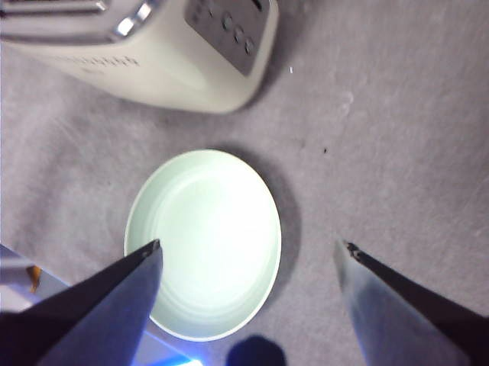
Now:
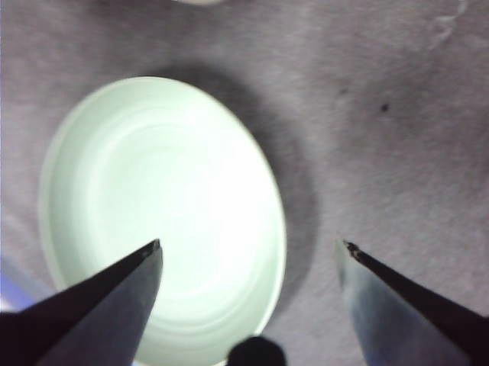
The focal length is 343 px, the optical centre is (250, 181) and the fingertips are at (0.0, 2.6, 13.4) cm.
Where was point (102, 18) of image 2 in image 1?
[165, 128]
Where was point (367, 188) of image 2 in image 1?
[324, 194]
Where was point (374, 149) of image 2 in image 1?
[324, 171]
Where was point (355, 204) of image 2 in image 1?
[319, 205]
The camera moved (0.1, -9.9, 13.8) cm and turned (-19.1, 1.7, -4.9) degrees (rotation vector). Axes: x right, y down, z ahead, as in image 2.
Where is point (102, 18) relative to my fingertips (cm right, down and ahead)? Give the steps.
Same point in image 1: (165, 128)
Lens distortion: small
Without the rotation = (165, 128) rotated by (19.1, -1.7, 4.9) degrees = (154, -10)
Shift in x = 154 - 102 = 52 px
Pixels from centre = 154 - 250 = -96 px
Depth = (focal length · move right - pixels from centre · move ahead) / shift = (343 · 0.1 - (-96) · 13.8) / 52 = (34.3 - (-1324.8)) / 52 = 1359.1 / 52 = 26.1 cm
Right of the camera = (x - centre x) · depth / focal length = (102 - 250) · 26.1 / 343 = -11.3 cm
Down from the camera = (y - centre y) · depth / focal length = (18 - 181) · 26.1 / 343 = -12.4 cm
From the fingertips = (right, down, depth) - fingertips = (-11.3, -12.4, 26.1) - (0.0, 2.6, 13.4) = (-11.3, -15.0, 12.7) cm
If I closed now, would that point be between the fingertips? no
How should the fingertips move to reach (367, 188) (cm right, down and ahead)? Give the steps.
Same point in image 1: (324, 194)
Lens distortion: small
Without the rotation = (324, 194) rotated by (19.1, -1.7, 4.9) degrees = (320, 83)
Shift in y = 83 - 188 = -105 px
Pixels from centre = 83 - 181 = -98 px
Depth = (focal length · move down - pixels from centre · move ahead) / shift = (343 · (-9.9) - (-98) · 13.8) / (-105) = (-3395.7 - (-1352.4)) / (-105) = -2043.3 / (-105) = 19.5 cm
Right of the camera = (x - centre x) · depth / focal length = (367 - 250) · 19.5 / 343 = 6.7 cm
Down from the camera = (y - centre y) · depth / focal length = (188 - 181) · 19.5 / 343 = 0.4 cm
From the fingertips = (right, down, depth) - fingertips = (6.7, 0.4, 19.5) - (0.0, 2.6, 13.4) = (6.7, -2.2, 6.1) cm
If I closed now, would that point be between the fingertips? no
